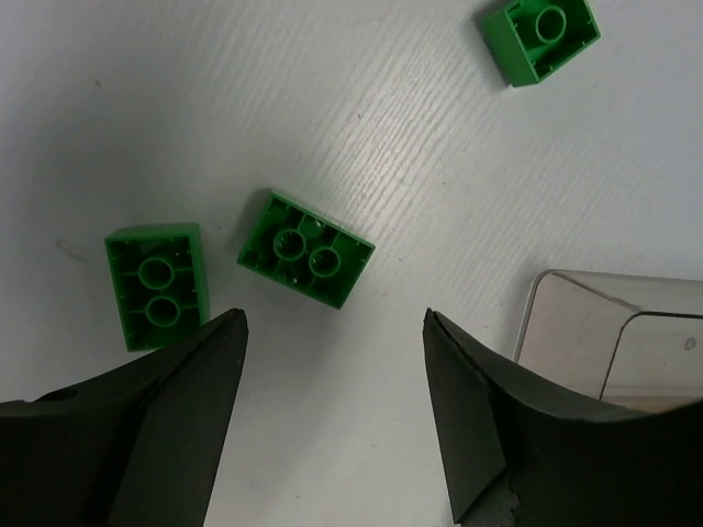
Which sits further from the lens, point [280, 392] or point [30, 33]? Return JSON.

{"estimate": "point [280, 392]"}

Measure how far point [267, 307] and point [30, 33] are from each other. (Unit: millimetres) No need to be exact. Return JSON.

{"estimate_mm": 137}

Depth of point [428, 257] from the viewer, in millimetres? No need to be exact. Return JSON.

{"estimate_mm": 209}

distance camera point [359, 215]
(Unit: millimetres) No need to be exact. Return JSON.

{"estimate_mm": 196}

Where along the depth axis is point [267, 307], counting from the camera, in millimetres? No need to be exact. Return JSON.

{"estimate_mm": 201}

Please verify whether the lens is less than 70 millimetres from point [319, 224]. Return JSON.

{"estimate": false}

